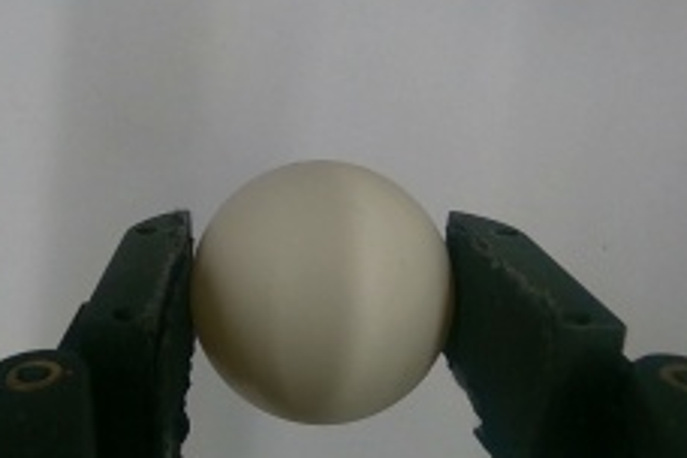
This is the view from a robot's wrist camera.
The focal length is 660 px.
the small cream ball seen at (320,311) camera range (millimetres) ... 79
